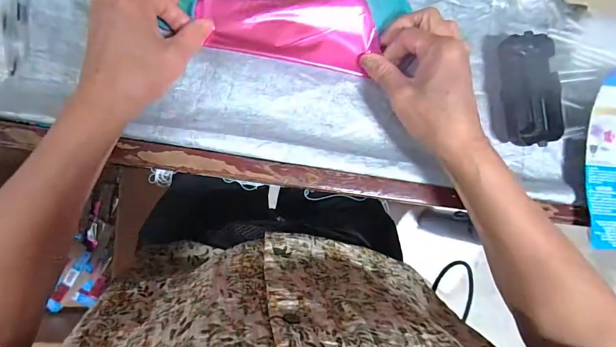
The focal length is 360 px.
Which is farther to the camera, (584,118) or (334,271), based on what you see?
(584,118)

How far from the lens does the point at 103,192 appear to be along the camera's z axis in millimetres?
909

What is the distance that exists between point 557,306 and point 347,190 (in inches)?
7.40

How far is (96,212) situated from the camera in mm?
897

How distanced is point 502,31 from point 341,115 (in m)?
0.195

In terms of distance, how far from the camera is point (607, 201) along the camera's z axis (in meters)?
0.409

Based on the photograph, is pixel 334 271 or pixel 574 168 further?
pixel 574 168

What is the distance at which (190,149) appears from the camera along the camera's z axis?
0.319m

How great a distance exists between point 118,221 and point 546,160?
0.807m

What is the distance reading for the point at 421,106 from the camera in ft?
1.045

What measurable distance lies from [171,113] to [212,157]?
5.7 cm

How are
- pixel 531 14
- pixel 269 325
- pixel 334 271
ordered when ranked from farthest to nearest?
pixel 531 14 > pixel 334 271 > pixel 269 325

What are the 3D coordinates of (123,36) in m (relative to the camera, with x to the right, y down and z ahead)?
(-0.135, -0.101, 0.250)

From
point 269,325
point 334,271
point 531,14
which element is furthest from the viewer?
point 531,14

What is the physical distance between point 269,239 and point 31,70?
26.4cm

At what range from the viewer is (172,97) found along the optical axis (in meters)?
0.325

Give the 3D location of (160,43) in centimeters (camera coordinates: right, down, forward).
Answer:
(-11.9, -10.5, 27.9)

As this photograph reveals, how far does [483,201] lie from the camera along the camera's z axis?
1.076ft

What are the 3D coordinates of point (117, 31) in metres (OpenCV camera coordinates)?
(-0.140, -0.104, 0.250)

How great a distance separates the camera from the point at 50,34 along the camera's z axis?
303mm

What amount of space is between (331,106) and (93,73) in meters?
0.212

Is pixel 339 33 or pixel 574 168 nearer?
pixel 339 33

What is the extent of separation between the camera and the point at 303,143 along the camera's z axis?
347mm
